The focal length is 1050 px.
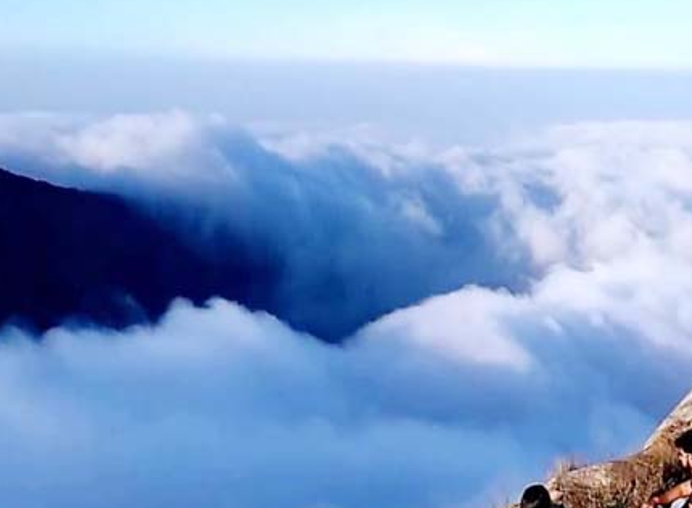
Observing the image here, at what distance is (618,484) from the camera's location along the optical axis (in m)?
13.9

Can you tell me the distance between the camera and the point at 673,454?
1497cm

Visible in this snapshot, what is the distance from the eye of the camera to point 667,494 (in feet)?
28.1

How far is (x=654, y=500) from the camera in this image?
859 cm

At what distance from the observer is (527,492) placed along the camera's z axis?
7.62 metres
